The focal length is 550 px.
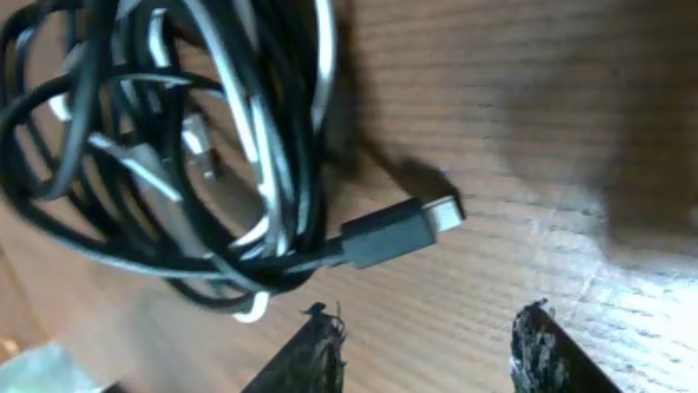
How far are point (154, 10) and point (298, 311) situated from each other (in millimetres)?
115

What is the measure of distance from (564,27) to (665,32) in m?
0.02

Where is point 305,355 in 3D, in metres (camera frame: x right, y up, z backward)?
(-0.006, -0.024, -0.084)

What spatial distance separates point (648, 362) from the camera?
10.2 cm

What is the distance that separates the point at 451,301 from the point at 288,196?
49 millimetres

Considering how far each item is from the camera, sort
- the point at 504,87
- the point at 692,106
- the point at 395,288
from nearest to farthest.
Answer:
the point at 692,106 → the point at 504,87 → the point at 395,288

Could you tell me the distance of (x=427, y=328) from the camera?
0.15 metres

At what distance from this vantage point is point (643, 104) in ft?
0.27

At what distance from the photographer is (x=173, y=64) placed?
0.589 ft

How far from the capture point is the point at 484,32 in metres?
0.10

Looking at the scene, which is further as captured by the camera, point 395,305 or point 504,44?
point 395,305

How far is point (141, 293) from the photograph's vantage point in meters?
0.37

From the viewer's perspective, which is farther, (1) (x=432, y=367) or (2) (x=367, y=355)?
(2) (x=367, y=355)

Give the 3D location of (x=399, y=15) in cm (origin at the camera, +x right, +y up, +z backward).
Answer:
(1.1, 3.8, -11.1)

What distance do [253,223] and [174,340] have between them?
0.19m

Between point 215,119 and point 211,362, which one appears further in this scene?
point 211,362

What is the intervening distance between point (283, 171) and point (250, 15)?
37mm

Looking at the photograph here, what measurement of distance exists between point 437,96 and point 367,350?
10.3 centimetres

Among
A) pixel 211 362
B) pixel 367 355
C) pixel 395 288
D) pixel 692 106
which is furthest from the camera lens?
pixel 211 362

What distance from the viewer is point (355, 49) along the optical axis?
125mm

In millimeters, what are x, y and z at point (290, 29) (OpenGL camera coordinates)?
(-14, 41, -132)

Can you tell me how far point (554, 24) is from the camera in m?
0.09

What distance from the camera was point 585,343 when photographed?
0.11 metres
